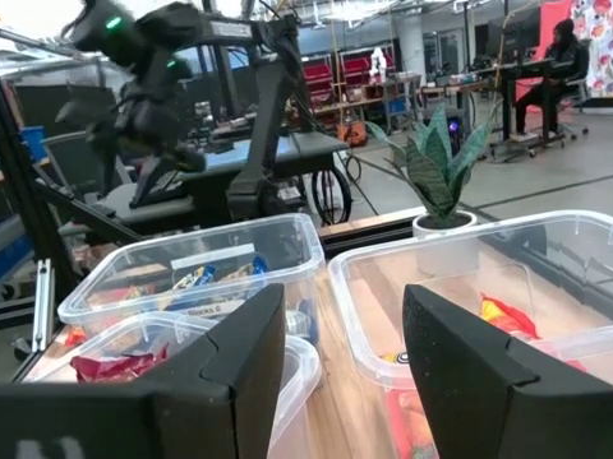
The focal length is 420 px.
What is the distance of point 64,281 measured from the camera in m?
0.70

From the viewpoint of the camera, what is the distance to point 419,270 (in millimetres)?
395

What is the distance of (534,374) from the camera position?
0.199ft

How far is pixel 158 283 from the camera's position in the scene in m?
0.53

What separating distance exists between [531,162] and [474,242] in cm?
429.8

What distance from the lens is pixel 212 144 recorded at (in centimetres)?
133.2

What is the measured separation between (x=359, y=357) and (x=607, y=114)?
6891 mm

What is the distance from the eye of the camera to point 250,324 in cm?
7.9

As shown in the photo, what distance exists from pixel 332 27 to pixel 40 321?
16.654 feet

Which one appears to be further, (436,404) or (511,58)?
(511,58)

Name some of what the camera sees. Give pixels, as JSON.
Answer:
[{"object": "person", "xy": [562, 64]}]

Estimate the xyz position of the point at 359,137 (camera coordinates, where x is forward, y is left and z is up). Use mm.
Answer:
(5472, -708, 1232)

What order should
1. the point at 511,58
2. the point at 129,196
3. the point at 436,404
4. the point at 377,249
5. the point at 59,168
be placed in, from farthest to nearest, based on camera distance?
the point at 511,58 → the point at 59,168 → the point at 129,196 → the point at 377,249 → the point at 436,404

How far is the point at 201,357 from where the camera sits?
0.07m

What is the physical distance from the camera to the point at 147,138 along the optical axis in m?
0.52

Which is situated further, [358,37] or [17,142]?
[358,37]

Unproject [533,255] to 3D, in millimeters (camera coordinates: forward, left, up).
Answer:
(396, -220, -26)

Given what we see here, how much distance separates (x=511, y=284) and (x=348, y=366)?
0.631 feet
